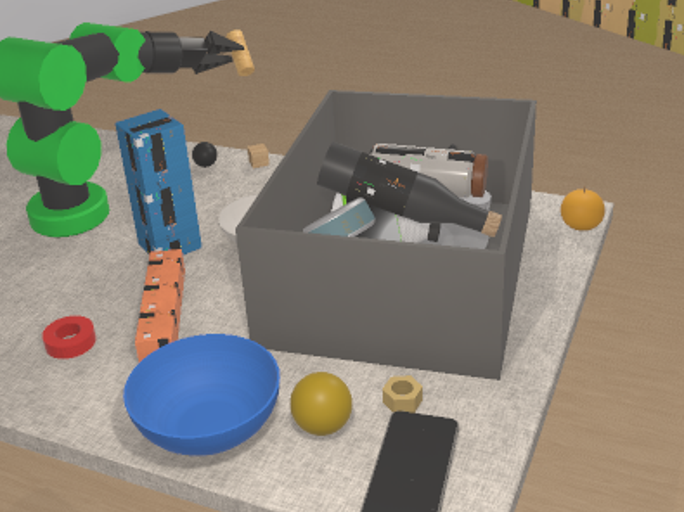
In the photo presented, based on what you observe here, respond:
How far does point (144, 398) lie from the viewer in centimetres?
102.4

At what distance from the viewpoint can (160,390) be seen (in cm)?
104.5

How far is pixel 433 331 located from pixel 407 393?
7.5 cm

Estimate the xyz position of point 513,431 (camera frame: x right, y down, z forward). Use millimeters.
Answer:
(180, 185, 998)

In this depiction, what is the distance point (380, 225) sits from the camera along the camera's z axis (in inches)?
46.53

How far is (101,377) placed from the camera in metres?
1.105

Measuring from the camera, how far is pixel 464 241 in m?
1.291

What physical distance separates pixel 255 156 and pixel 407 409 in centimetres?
63.8

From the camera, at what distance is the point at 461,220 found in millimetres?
1161

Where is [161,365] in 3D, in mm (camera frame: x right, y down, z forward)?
(-203, 124, 1051)

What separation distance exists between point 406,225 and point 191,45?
65.3 centimetres

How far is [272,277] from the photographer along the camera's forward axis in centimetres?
107.1

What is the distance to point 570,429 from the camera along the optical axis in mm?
2095

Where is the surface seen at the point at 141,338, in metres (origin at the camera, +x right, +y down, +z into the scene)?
(-0.239, 0.098, 1.106)

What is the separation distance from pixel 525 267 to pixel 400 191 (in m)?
0.223

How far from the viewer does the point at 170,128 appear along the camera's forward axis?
122.2cm

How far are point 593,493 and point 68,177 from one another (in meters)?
1.244

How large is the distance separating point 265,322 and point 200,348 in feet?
0.289
